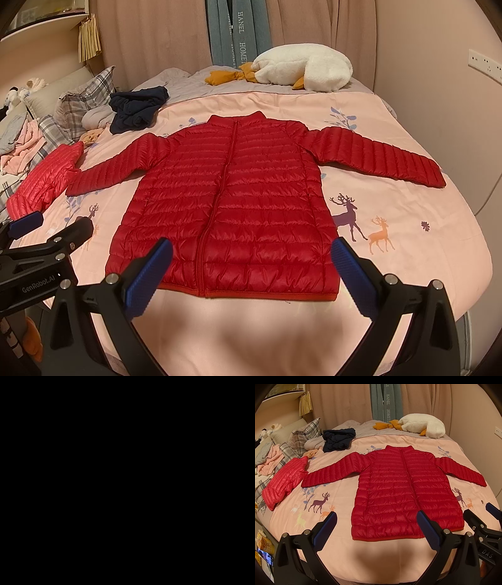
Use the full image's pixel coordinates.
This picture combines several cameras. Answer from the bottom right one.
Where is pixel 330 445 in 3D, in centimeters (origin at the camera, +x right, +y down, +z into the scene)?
(-41.2, -34.1, 69.9)

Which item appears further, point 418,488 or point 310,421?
point 310,421

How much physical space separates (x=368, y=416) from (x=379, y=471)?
1.22m

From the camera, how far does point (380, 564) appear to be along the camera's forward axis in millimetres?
191

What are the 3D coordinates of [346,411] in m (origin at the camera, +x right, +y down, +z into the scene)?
(-0.485, -1.129, 1.095)

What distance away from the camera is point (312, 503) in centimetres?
35.7

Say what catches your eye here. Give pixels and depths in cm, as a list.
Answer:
- dark navy garment [338, 439]: 68.0 cm
- white goose plush [423, 425]: 69.0 cm
- pink bedspread [332, 495]: 38.8 cm

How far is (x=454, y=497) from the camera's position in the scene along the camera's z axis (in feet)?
0.99

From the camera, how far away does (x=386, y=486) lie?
1.201ft

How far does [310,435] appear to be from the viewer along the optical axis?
0.88m

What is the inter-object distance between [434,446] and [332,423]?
152.7 cm

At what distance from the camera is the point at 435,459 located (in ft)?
1.58

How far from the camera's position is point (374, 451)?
576mm

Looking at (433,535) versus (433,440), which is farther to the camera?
(433,440)

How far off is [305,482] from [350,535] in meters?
0.42

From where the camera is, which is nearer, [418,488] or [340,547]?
[340,547]

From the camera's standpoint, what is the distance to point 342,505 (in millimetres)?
346

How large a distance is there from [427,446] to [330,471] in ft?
2.46
